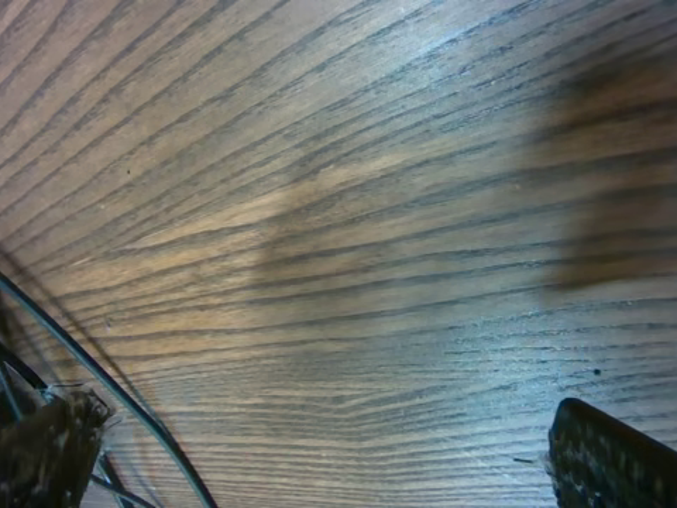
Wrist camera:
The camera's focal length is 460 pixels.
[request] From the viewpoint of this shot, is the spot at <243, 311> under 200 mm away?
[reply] yes
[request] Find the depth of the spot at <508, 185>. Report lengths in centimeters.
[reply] The depth is 10.9 cm.
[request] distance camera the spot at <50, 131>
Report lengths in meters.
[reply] It's about 0.157 m away.
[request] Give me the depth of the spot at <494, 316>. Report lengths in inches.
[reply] 4.9 in from the camera.
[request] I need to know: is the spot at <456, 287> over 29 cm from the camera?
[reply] no
